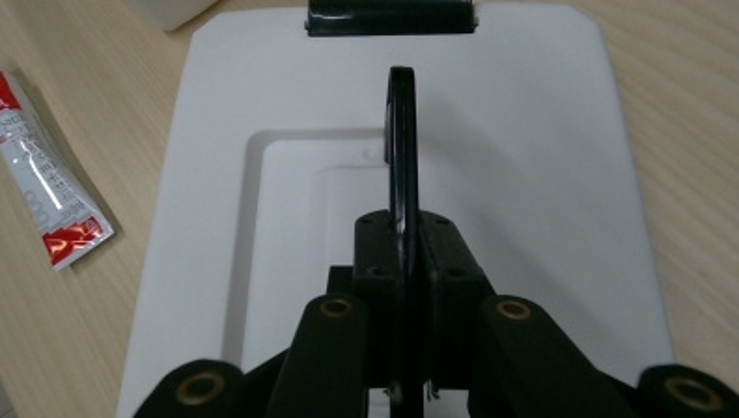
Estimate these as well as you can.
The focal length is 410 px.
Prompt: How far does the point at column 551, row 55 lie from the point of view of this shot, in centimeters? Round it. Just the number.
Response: 16

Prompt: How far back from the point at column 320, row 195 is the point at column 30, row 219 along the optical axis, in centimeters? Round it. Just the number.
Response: 7

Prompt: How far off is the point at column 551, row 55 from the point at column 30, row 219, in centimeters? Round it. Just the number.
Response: 27

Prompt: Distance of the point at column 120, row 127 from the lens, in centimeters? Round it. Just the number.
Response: 22

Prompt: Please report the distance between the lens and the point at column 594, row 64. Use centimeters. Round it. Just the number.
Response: 15

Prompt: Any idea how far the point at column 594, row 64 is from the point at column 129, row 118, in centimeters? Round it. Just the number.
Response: 22

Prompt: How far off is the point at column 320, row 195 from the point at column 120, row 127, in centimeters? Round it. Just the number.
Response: 15

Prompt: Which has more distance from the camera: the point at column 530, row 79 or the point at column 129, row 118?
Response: point at column 129, row 118

